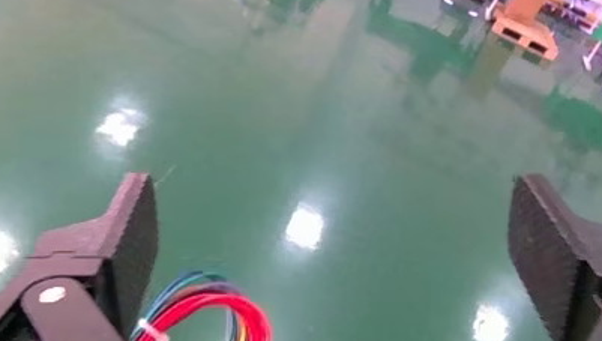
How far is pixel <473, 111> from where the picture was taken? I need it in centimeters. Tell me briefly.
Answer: The range from the camera to pixel <473, 111> is 249.0 centimeters.
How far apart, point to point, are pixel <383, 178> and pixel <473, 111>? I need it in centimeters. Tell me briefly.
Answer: The straight-line distance between pixel <383, 178> and pixel <473, 111> is 77.1 centimeters.
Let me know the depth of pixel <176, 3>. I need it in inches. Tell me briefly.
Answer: Looking through the camera, pixel <176, 3> is about 92.2 inches away.
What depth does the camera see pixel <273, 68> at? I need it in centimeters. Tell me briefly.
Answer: Pixel <273, 68> appears at a camera distance of 218.8 centimeters.
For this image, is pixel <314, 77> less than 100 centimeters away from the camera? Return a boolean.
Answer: false
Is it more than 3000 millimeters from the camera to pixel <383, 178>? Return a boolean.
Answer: false
